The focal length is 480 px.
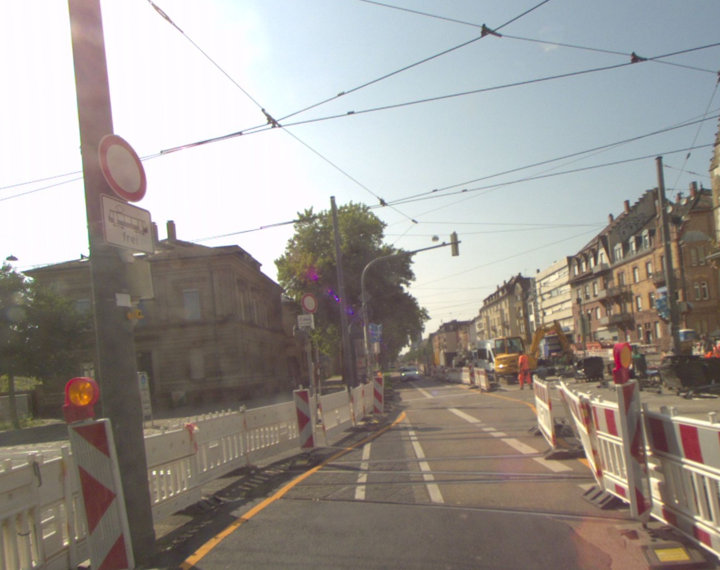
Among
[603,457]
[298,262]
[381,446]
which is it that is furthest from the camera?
[298,262]

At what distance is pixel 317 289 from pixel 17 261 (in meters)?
21.8

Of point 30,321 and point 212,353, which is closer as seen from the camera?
point 30,321

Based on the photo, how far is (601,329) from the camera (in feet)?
214

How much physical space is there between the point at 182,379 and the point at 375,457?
26.9 meters

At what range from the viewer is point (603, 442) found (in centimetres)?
414

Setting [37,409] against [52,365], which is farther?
[37,409]

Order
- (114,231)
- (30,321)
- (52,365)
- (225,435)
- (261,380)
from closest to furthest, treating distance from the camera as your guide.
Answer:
(114,231)
(225,435)
(30,321)
(52,365)
(261,380)

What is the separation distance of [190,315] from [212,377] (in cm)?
439

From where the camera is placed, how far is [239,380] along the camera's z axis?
106ft

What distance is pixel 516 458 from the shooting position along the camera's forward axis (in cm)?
767

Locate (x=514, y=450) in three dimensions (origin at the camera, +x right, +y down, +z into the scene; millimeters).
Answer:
(2867, 3022, 8315)

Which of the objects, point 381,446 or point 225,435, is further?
point 381,446

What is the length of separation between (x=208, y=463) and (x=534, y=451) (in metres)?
5.49

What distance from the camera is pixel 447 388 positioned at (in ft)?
97.4

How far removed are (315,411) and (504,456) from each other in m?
3.99

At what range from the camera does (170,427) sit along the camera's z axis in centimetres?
1958

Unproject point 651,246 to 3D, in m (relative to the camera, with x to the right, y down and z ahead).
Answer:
(32.73, -4.24, 52.67)

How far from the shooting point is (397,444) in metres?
9.82

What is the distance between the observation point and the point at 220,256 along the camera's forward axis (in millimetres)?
33223

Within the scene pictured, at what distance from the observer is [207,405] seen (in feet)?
102

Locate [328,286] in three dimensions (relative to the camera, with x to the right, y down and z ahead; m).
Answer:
(-2.44, 0.35, 41.29)

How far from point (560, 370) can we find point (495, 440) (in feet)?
61.2
